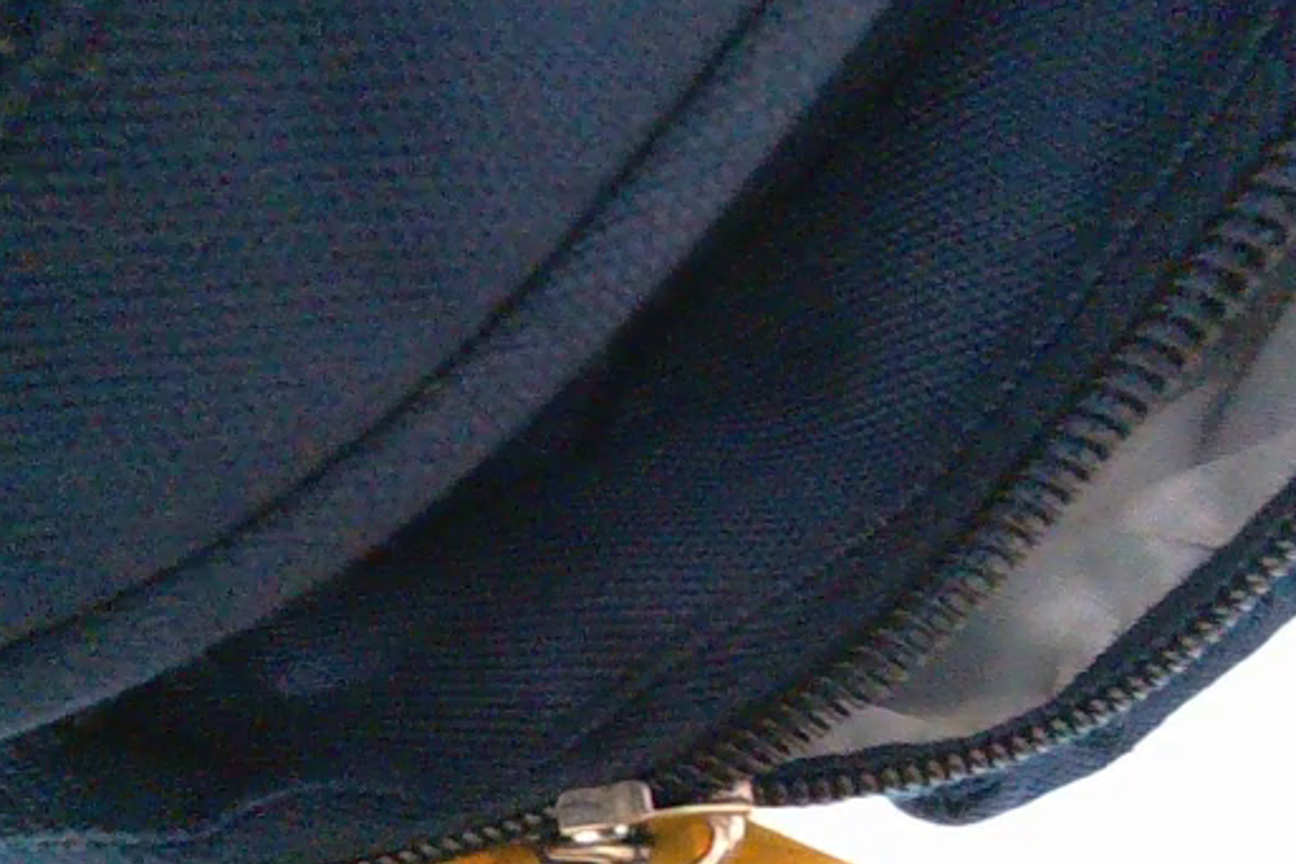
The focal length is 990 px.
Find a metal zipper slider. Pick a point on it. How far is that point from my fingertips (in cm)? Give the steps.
Where the fingertips would meet: pixel (590, 849), depth ≈ 9.3 cm
Metal zipper slider: pixel (612, 827), depth ≈ 7.7 cm
Ahead = object depth - fingertip depth = 7.7 - 9.3 = -1.6 cm
Right of the fingertips ≈ 0.1 cm
Down from the fingertips ≈ -0.8 cm
Distance = √(ahead² + right² + down²) = √((-1.6)² + 0.1² + (-0.8)²) = 1.8 cm
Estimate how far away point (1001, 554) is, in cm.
7.2
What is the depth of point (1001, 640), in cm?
8.6
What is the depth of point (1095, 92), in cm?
6.6
